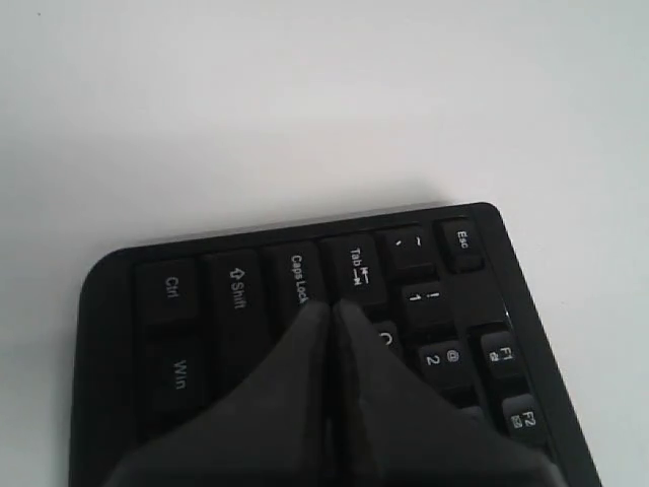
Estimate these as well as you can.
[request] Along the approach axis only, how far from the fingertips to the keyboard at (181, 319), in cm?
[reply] 2.5 centimeters
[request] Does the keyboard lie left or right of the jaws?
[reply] Left
